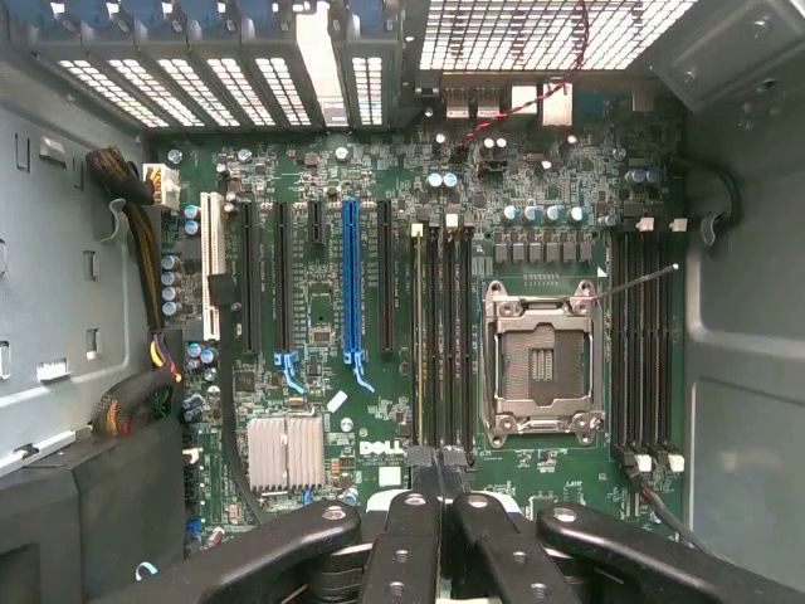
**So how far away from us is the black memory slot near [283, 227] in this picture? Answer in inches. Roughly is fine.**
12

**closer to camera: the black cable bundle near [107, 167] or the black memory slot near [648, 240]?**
black cable bundle

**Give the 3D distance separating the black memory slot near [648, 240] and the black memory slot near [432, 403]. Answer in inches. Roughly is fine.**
7

